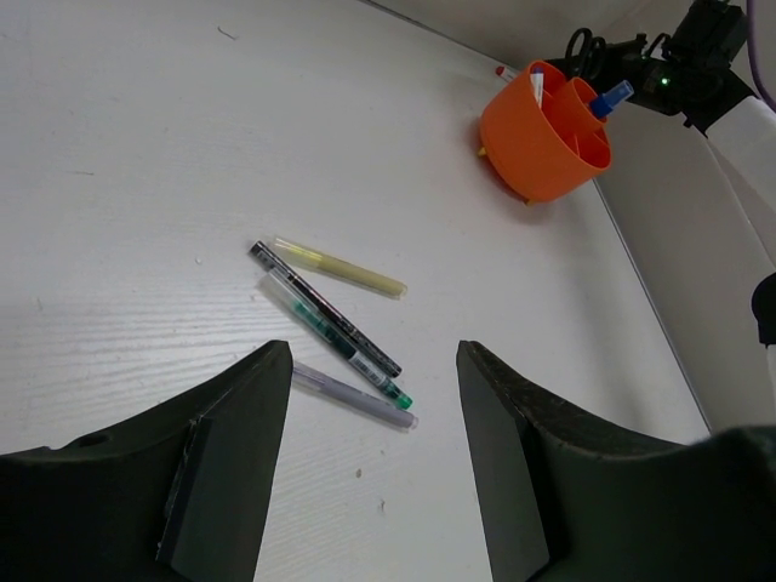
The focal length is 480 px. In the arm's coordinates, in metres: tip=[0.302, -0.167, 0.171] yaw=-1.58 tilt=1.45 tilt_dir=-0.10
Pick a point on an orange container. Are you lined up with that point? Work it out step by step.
Orange container: at (546, 150)
Where the gripper would land if it went straight down: (215, 448)
Gap right in the picture ≈ 0.265 m
Gap up in the picture ≈ 0.326 m
Picture right, in the arm's axes = (cos(yaw), sin(yaw)) = (cos(-1.58), sin(-1.58)) = (-0.009, -1.000)
Picture up, in the arm's axes = (-sin(yaw), cos(yaw)) = (1.000, -0.009)
Move = gap right · picture right + gap up · picture up = 0.265 · (-0.009, -1.000) + 0.326 · (1.000, -0.009) = (0.324, -0.268) m
Target = tip + move = (0.302, -0.167) + (0.324, -0.268) = (0.626, -0.435) m
Distance to move = √(0.324² + (-0.268)²) = 0.420 m
Lined up (within 0.02 m)? 0.420 ≥ 0.02, so no
